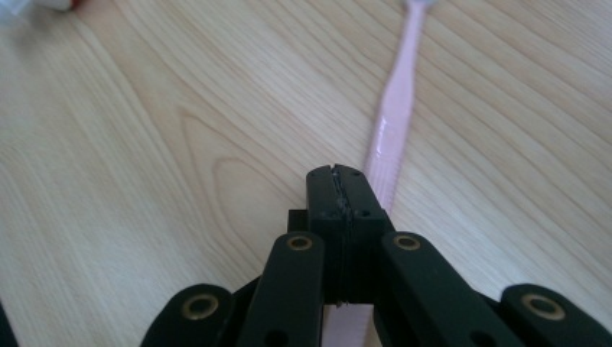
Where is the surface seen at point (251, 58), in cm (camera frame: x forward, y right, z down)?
(14.2, -2.4, -5.2)

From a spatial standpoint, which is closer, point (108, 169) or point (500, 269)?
point (500, 269)

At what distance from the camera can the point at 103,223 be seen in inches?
4.97

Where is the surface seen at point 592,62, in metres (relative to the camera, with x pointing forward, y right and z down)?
(0.123, 0.113, -0.043)

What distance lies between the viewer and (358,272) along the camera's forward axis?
7.7 centimetres

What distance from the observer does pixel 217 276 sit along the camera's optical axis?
11.5 centimetres

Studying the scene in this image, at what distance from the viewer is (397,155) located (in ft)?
0.397

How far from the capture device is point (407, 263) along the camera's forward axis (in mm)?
63

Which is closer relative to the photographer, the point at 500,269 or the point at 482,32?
the point at 500,269

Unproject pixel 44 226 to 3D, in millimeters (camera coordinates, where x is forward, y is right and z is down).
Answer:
(129, -108, 22)

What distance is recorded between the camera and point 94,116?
142 mm

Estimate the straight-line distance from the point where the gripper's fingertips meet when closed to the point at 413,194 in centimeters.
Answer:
3.1

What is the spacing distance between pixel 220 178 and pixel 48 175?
3.09 inches

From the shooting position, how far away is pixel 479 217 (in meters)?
0.111

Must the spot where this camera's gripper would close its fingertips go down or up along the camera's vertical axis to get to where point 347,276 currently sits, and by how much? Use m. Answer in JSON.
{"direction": "down", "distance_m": 0.019}

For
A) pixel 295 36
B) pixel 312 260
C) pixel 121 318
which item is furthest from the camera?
pixel 295 36

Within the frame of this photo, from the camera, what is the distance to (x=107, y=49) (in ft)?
0.502

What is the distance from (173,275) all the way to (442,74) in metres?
0.132

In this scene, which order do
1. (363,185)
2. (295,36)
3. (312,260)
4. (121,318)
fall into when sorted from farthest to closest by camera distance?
(295,36) > (121,318) > (363,185) > (312,260)

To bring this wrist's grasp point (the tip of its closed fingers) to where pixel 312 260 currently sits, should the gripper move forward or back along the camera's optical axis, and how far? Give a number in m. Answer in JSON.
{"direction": "back", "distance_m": 0.048}

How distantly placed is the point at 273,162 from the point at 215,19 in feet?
0.264

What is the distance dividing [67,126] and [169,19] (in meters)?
0.070

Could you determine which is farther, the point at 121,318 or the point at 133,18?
the point at 133,18

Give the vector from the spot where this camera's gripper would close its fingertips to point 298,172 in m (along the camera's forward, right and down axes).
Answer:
(0.011, -0.012, -0.007)

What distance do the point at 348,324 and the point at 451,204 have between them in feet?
0.190

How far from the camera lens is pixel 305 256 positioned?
6.6 cm

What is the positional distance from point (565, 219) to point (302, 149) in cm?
9.6
